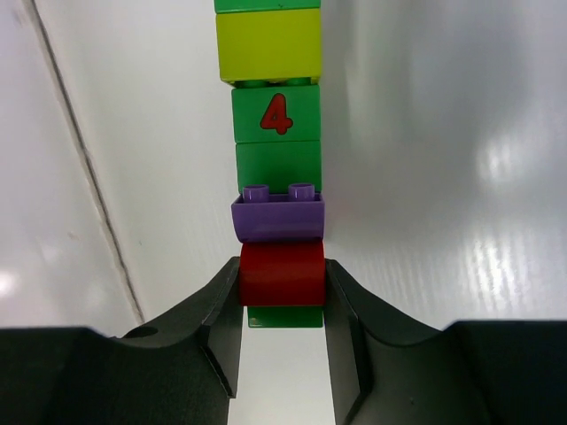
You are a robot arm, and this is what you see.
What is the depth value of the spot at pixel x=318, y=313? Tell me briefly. The spot at pixel x=318, y=313 sits 5.4 inches from the camera.
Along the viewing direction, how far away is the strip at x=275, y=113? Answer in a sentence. The z-distance from the camera to the strip at x=275, y=113 is 4.8 inches.
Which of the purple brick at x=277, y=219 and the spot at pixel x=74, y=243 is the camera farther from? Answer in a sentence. Of the purple brick at x=277, y=219 and the spot at pixel x=74, y=243, the one farther from the camera is the spot at pixel x=74, y=243.
